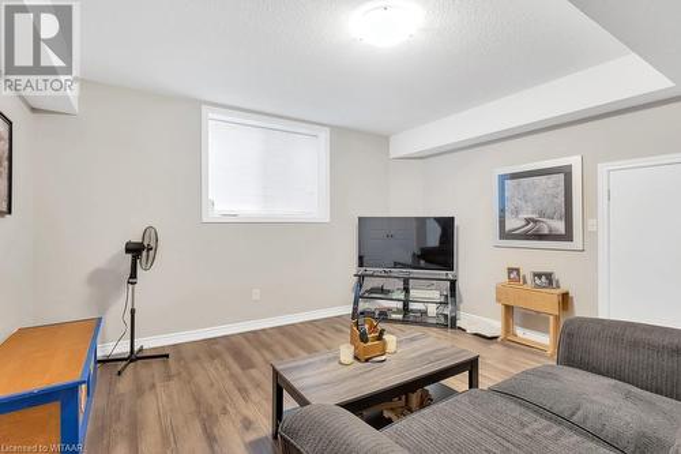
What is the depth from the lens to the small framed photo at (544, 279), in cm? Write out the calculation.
Edges: (531, 279), (555, 279)
Actual size across the line of sight ≈ 24.4 cm
Size in the image = 555 − 531 = 24 px
Focal length ≈ 320 px
Depth = focal length × actual size / size in the image = 320 × 24.4 / 24 = 325.3 cm
